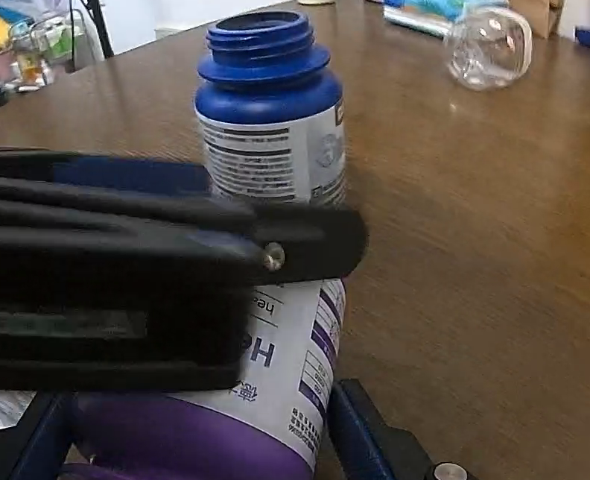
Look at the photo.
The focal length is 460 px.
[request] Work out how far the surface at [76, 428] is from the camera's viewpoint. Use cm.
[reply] 8.3 centimeters
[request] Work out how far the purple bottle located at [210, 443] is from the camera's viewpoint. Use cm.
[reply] 7.9 centimeters
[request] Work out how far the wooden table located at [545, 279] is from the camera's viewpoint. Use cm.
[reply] 18.7 centimeters
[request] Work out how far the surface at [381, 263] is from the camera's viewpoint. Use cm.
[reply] 19.9 centimeters
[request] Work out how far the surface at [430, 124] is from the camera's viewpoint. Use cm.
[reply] 30.6 centimeters
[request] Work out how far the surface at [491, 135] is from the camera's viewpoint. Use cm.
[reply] 29.3 centimeters
